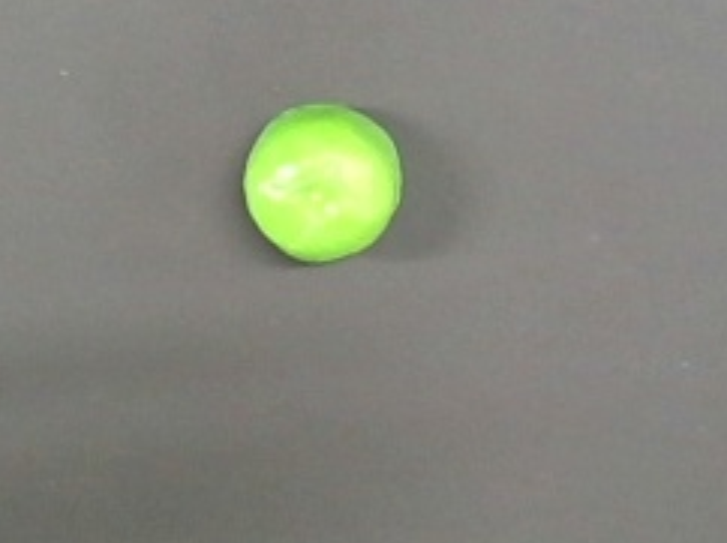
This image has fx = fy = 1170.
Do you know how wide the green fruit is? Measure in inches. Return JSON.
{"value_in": 3.0}
